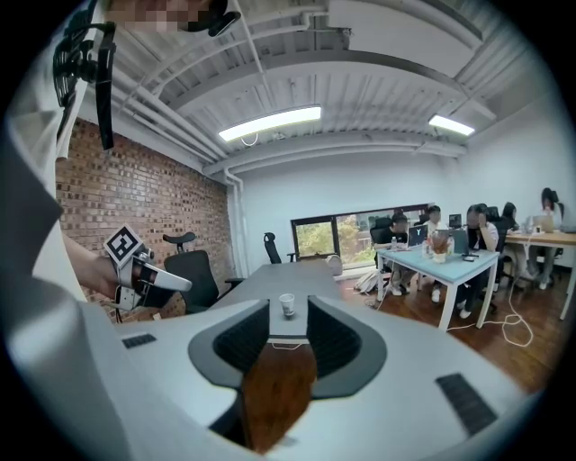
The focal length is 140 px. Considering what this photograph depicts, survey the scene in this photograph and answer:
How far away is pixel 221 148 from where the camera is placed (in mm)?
2245

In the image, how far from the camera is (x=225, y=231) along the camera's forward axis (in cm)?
261.4

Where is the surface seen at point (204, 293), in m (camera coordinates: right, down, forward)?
(-0.788, 0.617, 1.105)

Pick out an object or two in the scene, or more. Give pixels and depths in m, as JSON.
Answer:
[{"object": "cup", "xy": [286, 304], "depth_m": 0.586}]

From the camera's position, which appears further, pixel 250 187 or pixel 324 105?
pixel 250 187

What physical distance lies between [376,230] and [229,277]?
9.371 ft

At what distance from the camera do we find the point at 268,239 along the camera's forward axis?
212.9 cm

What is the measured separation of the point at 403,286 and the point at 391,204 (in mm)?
1693

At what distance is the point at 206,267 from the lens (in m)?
1.26

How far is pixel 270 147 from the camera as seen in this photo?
1965 mm

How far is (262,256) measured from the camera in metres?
2.71

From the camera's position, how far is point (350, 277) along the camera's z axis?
2.48 metres

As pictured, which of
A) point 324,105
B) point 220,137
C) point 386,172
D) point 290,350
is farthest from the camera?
point 386,172

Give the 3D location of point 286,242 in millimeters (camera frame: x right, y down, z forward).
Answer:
(-14, 281, 2661)

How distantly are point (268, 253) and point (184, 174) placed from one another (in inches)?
68.23

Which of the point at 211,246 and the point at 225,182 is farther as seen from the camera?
the point at 225,182

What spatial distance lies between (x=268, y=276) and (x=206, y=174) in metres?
2.04

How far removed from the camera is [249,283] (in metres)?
1.12
